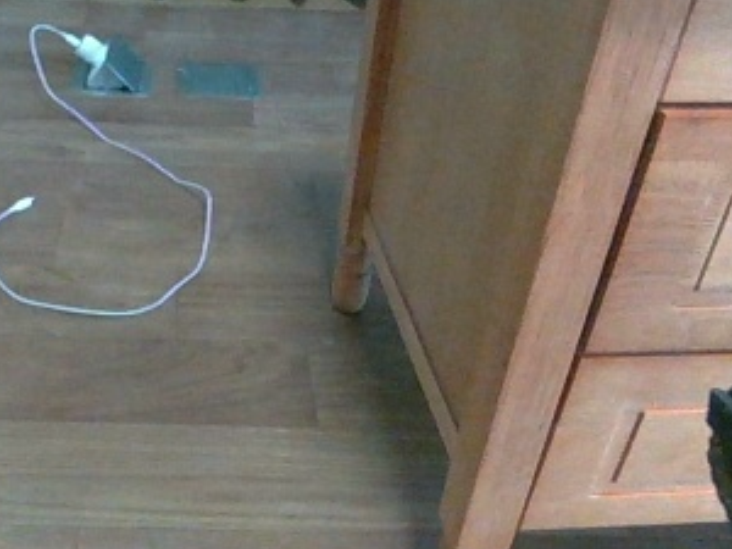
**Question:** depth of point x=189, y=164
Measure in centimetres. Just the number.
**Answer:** 126

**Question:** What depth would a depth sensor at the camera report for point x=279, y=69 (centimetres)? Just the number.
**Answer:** 155

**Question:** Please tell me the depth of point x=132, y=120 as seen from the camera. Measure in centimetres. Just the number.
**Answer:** 135

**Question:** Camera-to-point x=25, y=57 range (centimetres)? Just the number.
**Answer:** 150

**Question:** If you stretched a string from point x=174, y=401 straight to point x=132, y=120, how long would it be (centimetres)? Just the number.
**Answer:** 59

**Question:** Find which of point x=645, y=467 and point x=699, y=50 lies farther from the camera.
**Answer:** point x=645, y=467

